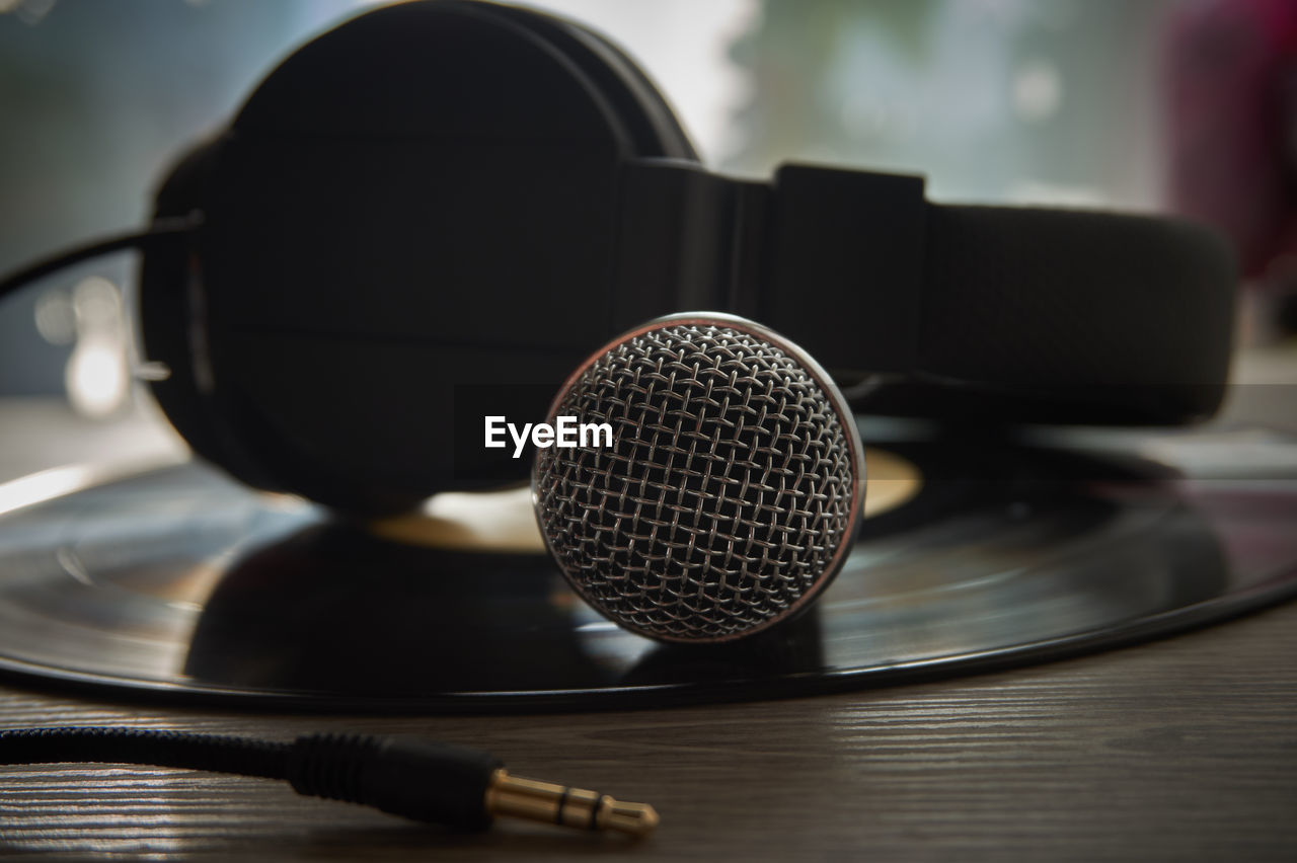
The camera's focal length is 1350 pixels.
The gold plug connector at (565, 806), length end to end? A rough figure will do. 14 mm.
What's the gold plug connector at (565, 806)'s width? A rough figure will do. 3 mm.
Give the depth of the gold plug connector at (565, 806) relative to the camera. A rough figure will do. 109 mm.
